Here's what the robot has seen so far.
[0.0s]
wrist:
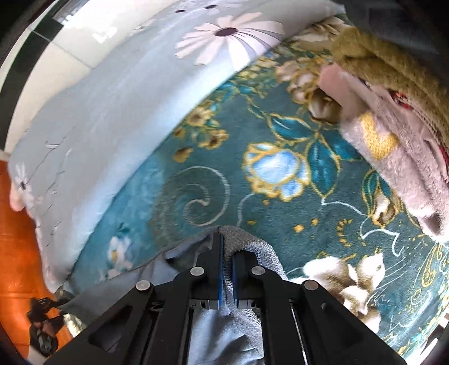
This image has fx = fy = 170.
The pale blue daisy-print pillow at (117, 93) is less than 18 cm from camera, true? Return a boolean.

False

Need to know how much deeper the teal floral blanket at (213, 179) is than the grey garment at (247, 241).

Roughly 11.8 cm.

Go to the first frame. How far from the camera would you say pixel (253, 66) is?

Roughly 23.8 cm.

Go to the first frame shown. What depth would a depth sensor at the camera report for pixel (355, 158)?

Roughly 15.9 cm.

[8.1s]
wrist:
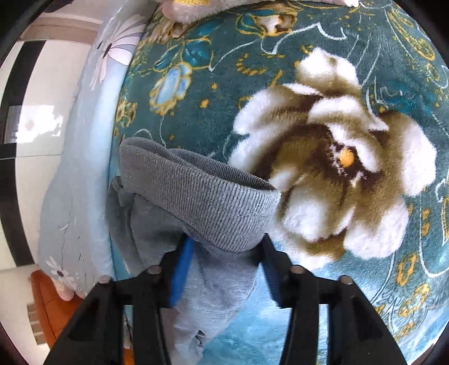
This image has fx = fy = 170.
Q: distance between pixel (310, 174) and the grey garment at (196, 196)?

Roughly 7.5 cm.

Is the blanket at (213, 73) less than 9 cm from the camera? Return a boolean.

False

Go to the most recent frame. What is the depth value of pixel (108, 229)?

Roughly 32.8 cm.

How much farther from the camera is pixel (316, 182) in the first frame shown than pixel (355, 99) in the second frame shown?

9.7 cm.

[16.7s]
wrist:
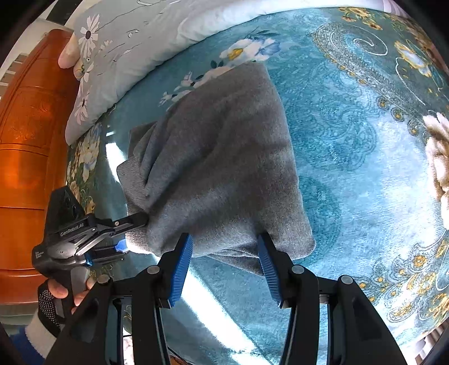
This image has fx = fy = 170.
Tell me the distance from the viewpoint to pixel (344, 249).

Roughly 14.3 cm.

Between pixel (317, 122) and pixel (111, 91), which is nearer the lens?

Pixel (317, 122).

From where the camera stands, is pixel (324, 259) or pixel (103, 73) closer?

Pixel (324, 259).

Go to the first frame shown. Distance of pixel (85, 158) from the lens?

Roughly 30.7 cm.

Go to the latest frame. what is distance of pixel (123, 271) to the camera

Roughly 31.1 cm.

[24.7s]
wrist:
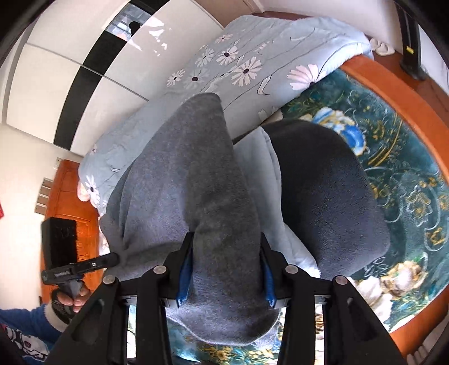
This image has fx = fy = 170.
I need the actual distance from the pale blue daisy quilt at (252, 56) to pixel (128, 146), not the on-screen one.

Roughly 100.0 cm.

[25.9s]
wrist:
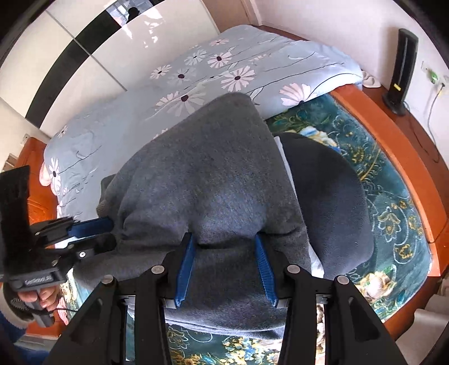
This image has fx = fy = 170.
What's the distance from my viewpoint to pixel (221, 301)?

Roughly 9.5 cm.

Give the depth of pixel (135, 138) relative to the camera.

Roughly 66.9 cm.

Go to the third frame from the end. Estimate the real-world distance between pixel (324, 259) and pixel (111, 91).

Roughly 55.5 cm.

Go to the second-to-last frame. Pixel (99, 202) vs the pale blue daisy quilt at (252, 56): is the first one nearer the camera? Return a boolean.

False

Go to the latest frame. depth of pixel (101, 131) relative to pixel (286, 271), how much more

Roughly 78.1 cm.

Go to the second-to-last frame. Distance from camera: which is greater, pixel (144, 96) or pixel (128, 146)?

Pixel (144, 96).

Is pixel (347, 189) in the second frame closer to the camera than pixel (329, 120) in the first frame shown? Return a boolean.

True

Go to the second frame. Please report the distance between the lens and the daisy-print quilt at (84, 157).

Roughly 26.5 cm.

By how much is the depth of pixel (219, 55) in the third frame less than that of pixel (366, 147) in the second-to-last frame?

6.4 cm.

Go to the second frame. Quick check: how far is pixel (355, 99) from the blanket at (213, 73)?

Roughly 12.8 cm.

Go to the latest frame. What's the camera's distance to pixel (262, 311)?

Roughly 8.7 cm.

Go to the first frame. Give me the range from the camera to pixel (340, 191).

Roughly 16.2 cm.

